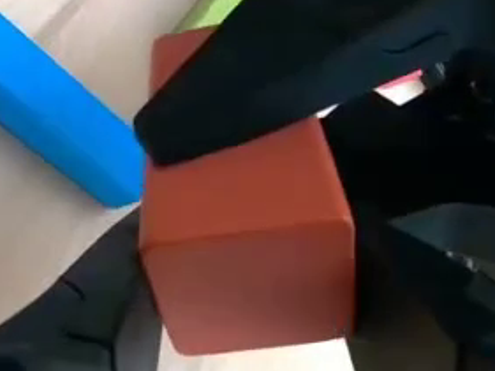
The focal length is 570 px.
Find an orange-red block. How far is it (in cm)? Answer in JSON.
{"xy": [245, 240], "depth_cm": 7.8}
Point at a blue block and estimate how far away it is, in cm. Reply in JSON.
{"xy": [2, 72], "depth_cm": 17.2}
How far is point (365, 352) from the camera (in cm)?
8.3
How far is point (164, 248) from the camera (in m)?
0.078
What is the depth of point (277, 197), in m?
0.080
